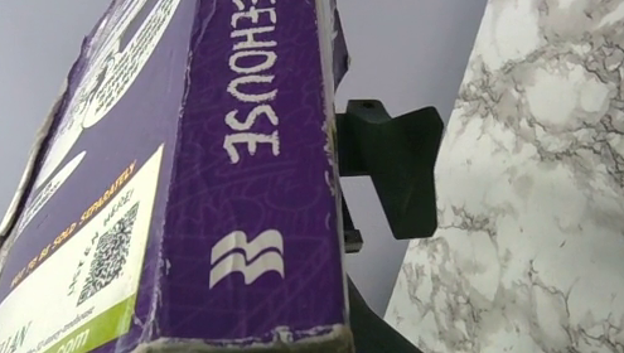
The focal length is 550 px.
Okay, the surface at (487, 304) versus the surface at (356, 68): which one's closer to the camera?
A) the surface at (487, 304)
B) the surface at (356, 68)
A
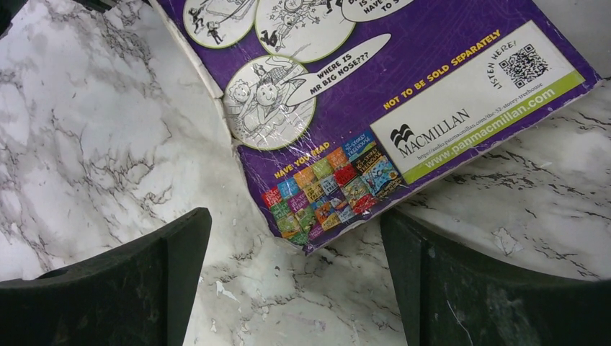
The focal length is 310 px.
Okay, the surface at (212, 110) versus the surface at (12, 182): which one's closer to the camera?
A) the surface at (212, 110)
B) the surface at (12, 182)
A
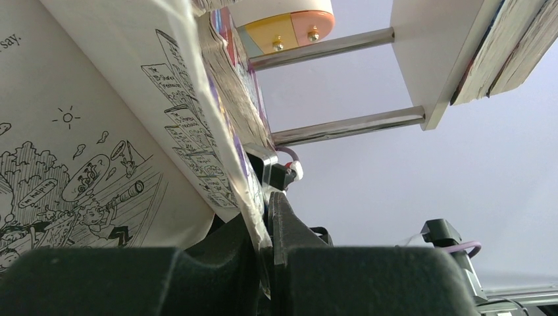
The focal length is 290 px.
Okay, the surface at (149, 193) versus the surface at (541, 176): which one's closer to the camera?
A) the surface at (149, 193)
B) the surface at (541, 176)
A
